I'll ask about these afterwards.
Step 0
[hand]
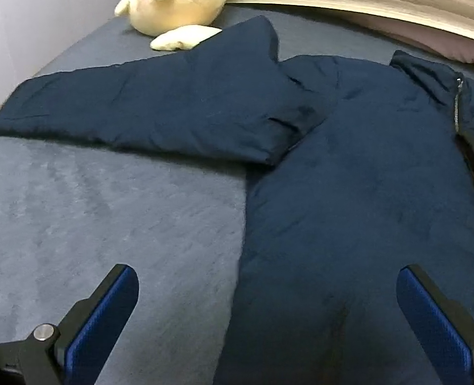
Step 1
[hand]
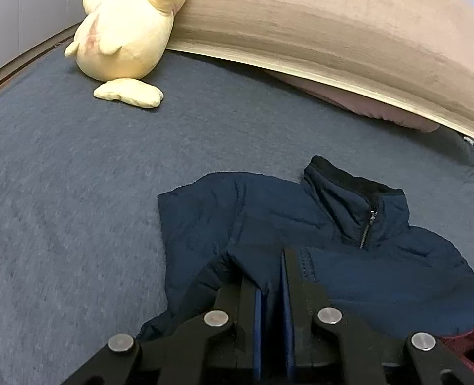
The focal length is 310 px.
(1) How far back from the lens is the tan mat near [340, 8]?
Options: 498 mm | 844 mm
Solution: 498 mm
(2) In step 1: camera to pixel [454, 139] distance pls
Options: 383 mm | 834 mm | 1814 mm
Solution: 834 mm
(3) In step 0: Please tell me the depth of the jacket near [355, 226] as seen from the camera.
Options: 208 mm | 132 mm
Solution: 208 mm
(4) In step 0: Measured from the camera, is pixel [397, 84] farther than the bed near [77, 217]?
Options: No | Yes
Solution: Yes
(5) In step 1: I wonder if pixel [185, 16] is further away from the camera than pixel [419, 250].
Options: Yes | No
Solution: Yes
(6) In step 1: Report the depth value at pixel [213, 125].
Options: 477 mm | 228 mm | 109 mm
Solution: 477 mm
